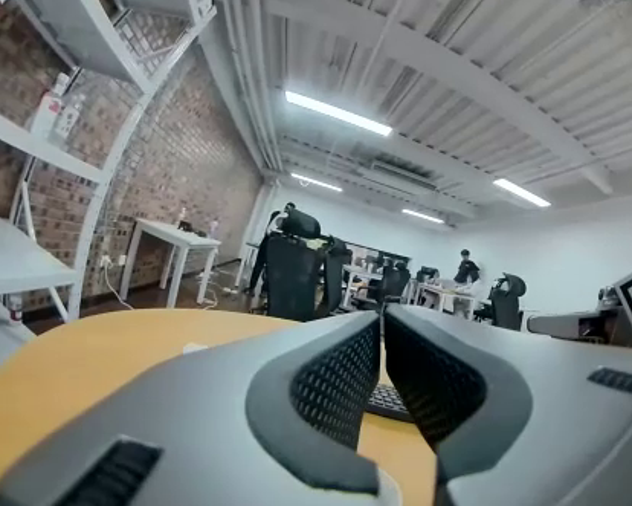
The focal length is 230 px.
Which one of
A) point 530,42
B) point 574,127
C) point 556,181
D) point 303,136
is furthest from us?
point 303,136

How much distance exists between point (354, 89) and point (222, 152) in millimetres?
1973

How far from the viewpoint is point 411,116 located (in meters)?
2.43

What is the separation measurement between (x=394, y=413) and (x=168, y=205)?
266.0 cm

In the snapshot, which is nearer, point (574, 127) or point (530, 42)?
point (530, 42)

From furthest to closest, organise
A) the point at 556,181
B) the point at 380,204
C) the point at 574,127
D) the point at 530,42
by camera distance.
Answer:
1. the point at 380,204
2. the point at 556,181
3. the point at 574,127
4. the point at 530,42

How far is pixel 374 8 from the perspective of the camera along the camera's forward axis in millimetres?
1162

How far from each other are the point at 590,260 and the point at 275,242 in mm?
4213

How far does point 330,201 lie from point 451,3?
382.7 cm

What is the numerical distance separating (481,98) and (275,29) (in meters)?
2.17

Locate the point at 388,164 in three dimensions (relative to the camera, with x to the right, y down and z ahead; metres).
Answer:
(1.316, -1.645, 3.929)

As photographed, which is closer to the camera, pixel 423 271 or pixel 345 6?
pixel 345 6

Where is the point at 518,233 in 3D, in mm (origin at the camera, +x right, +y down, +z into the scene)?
(3722, -194, 3261)

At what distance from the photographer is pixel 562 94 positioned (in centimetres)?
100.8

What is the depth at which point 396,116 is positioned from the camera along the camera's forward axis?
2.54 metres

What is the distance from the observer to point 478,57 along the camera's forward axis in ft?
3.92

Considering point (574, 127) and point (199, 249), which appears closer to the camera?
point (574, 127)

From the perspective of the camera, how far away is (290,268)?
144.7 centimetres

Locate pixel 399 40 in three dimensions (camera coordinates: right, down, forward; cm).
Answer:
(55.9, -165.0, 123.7)

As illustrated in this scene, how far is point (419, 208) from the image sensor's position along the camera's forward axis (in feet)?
14.71

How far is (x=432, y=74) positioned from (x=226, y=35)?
203.2 centimetres

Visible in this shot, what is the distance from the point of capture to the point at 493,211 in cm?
380.7

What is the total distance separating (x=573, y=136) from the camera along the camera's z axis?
1.35 meters
